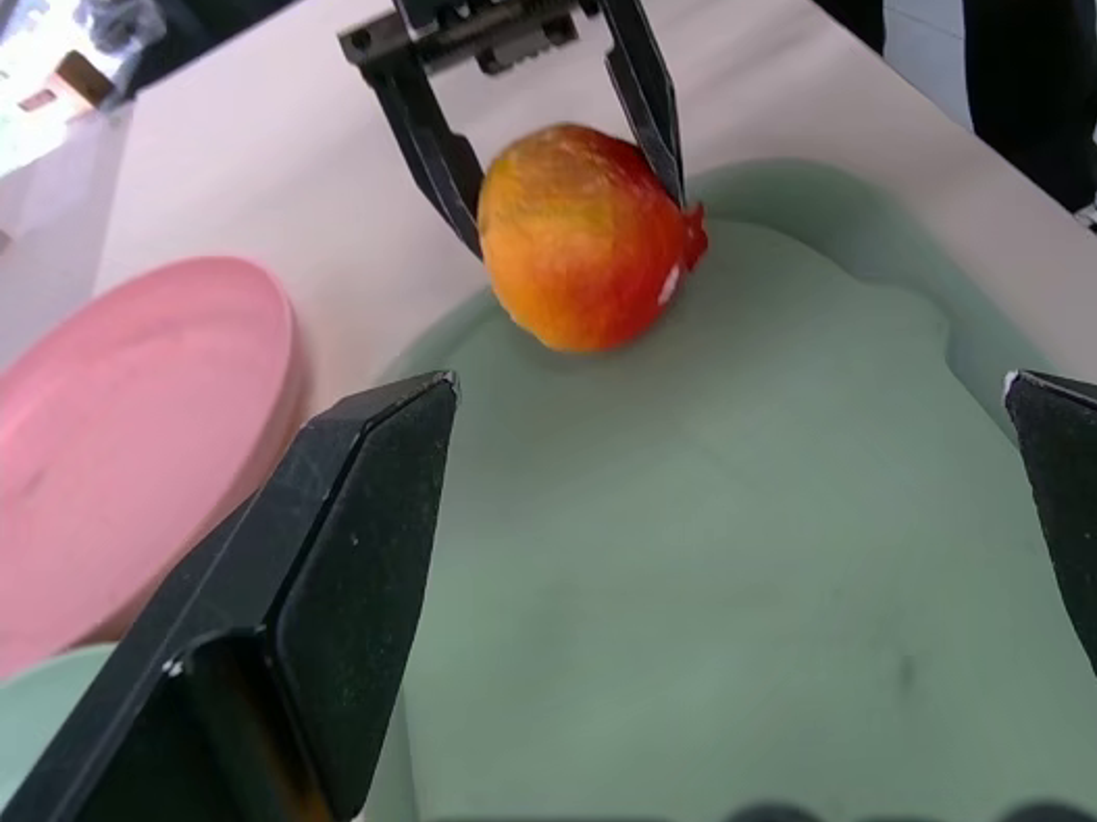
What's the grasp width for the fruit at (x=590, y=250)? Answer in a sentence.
It's about 6.7 cm across.
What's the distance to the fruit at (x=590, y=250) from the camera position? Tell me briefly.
23.2 cm, roughly.
